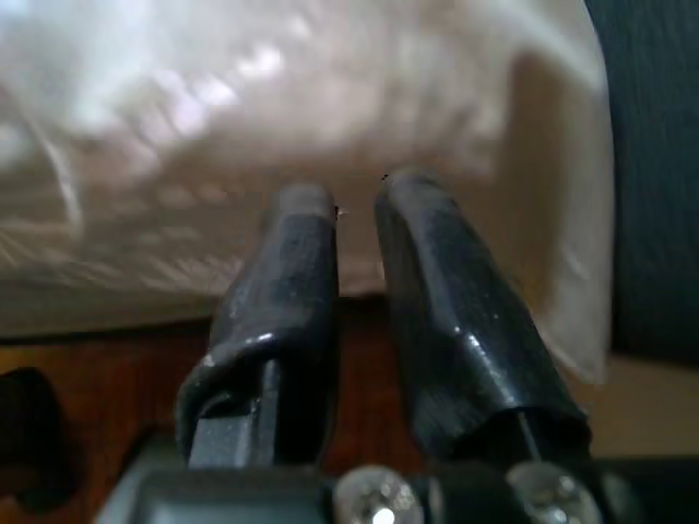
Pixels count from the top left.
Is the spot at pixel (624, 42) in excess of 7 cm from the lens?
yep

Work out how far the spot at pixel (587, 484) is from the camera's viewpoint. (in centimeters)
5.6 cm

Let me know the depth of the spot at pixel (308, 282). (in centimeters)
6.3 cm

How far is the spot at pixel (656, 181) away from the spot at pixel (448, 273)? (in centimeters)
15.0 cm

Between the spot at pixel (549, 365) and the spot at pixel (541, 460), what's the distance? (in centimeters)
1.4 cm

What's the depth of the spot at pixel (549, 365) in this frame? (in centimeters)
6.8 cm

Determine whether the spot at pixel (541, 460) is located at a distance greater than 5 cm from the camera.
yep

